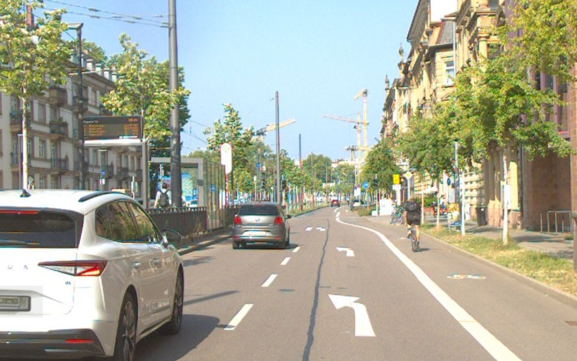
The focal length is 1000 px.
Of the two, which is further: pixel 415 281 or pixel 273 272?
pixel 273 272

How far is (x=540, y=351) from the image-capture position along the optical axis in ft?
34.2

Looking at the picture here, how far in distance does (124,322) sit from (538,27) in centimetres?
1152

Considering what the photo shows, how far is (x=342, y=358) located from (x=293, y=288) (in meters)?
7.87

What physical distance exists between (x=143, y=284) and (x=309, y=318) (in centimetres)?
439

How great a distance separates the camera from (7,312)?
7.54 meters

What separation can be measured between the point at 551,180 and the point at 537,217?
5.11ft

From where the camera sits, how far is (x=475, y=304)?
15269mm

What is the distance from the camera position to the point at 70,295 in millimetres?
7658

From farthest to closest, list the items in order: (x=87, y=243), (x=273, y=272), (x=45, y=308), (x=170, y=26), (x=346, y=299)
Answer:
1. (x=170, y=26)
2. (x=273, y=272)
3. (x=346, y=299)
4. (x=87, y=243)
5. (x=45, y=308)

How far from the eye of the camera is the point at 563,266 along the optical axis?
828 inches

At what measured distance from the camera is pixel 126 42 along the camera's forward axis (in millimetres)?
30171

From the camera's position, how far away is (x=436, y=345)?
432 inches

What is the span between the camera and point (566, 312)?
14.2 metres

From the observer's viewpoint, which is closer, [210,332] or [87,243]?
[87,243]

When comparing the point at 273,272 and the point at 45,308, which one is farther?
the point at 273,272

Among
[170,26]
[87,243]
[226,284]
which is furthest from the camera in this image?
[170,26]

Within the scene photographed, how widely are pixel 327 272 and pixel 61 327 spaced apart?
14.4 m

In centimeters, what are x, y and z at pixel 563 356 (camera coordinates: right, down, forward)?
(280, 171, 1012)

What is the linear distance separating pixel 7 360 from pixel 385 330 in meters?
5.75

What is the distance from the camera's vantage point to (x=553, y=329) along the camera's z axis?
12.3 m

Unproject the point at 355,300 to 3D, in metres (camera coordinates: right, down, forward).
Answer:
(1.06, 1.80, 15.78)

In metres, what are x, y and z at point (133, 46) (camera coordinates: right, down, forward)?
(-4.61, -3.80, 30.15)
